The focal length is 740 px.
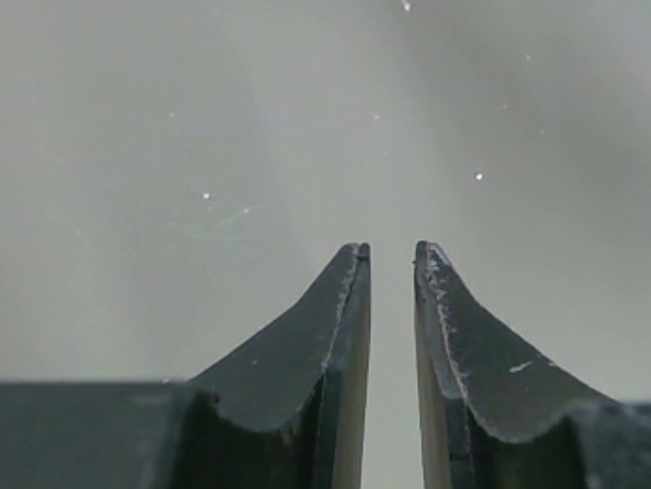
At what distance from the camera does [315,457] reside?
63 mm

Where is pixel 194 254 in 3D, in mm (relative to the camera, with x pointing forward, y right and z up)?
(377, -65, -4)

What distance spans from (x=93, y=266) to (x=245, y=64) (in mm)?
128

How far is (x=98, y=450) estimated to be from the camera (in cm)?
3.4

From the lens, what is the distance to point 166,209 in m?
0.376

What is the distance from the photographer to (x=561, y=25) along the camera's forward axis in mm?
422

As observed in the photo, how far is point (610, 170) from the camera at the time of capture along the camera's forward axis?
0.418m

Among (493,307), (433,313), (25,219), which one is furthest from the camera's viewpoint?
(493,307)

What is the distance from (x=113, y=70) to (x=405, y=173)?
161mm

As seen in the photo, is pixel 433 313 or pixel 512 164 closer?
pixel 433 313

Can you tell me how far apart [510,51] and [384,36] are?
7.6 centimetres

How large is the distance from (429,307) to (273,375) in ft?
0.103

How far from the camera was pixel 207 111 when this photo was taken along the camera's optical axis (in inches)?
15.10

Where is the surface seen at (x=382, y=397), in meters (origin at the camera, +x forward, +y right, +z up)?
(0.386, 0.030, -0.078)

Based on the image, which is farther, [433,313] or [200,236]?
[200,236]

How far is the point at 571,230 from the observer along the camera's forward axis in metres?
0.411

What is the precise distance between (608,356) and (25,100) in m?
0.337

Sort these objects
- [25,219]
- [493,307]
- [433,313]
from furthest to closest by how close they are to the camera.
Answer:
[493,307] > [25,219] > [433,313]

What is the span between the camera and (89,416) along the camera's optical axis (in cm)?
3.5

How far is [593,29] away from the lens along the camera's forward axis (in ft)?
1.395

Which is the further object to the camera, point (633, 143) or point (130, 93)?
point (633, 143)

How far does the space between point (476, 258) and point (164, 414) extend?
37.5cm

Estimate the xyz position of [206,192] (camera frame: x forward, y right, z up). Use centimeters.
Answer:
(38.0, -6.0, 2.7)
